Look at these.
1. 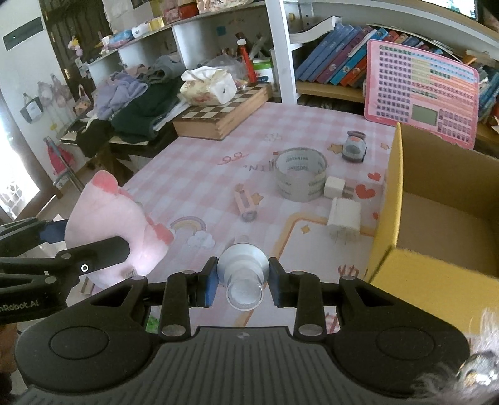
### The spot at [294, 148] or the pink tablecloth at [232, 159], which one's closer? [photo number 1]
the spot at [294, 148]

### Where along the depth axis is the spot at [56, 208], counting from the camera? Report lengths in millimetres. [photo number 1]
1907 mm

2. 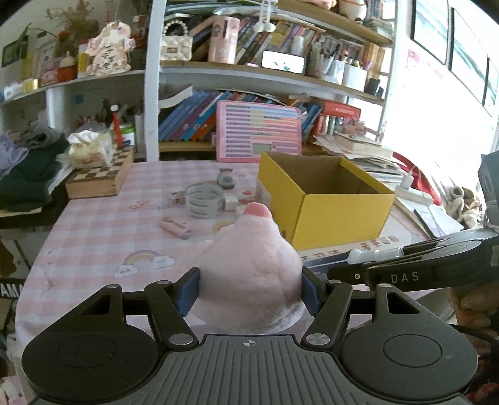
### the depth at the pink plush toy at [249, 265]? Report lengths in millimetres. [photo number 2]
119 mm

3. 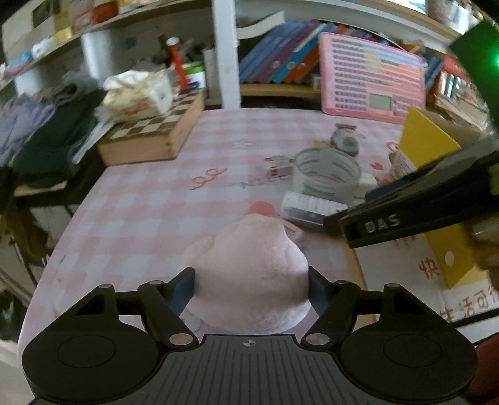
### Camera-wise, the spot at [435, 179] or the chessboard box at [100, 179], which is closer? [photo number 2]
the chessboard box at [100, 179]

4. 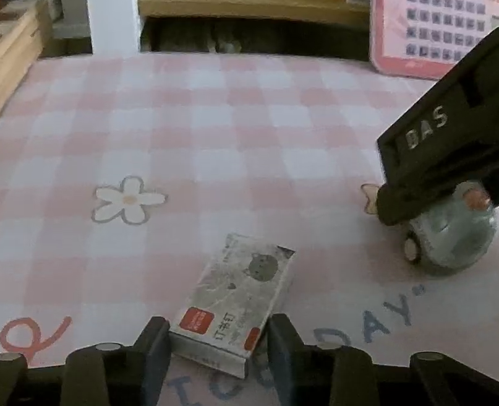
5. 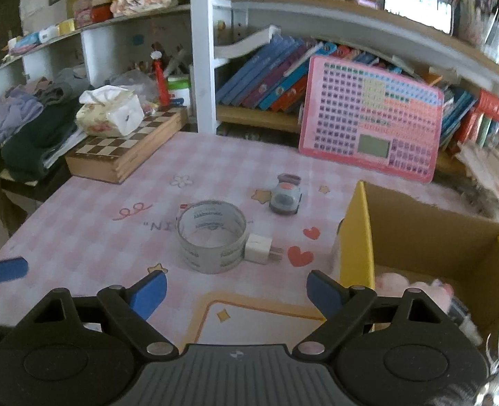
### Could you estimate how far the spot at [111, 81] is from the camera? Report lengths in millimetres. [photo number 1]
600 mm

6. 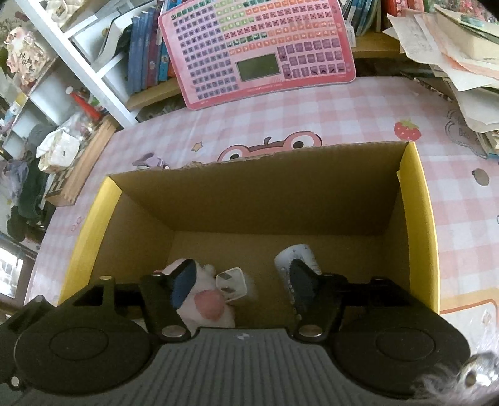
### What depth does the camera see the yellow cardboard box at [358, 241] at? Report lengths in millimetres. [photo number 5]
209 mm

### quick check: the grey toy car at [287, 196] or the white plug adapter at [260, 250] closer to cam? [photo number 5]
the white plug adapter

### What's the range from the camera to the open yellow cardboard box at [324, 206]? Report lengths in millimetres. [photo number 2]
379 mm

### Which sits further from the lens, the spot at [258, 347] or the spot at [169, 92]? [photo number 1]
the spot at [169, 92]

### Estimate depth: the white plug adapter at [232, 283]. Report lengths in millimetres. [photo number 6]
187 mm

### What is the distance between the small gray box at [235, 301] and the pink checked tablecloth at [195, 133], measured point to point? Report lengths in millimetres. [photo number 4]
151 mm

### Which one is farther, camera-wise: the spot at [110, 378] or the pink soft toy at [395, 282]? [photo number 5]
the pink soft toy at [395, 282]

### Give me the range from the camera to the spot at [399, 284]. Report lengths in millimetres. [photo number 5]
216 mm

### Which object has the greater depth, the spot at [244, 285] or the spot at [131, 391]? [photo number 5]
the spot at [244, 285]

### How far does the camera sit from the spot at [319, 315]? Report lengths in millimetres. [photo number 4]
190 mm

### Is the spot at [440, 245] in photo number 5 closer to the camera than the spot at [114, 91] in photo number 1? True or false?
true

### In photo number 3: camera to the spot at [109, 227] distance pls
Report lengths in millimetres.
259 mm

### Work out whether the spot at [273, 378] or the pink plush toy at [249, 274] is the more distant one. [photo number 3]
the pink plush toy at [249, 274]

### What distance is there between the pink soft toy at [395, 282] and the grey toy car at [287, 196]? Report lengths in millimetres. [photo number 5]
191 mm

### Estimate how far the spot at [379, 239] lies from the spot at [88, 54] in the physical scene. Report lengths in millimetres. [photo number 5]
861 mm

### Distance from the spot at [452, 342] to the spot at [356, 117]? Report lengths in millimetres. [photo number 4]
180 mm

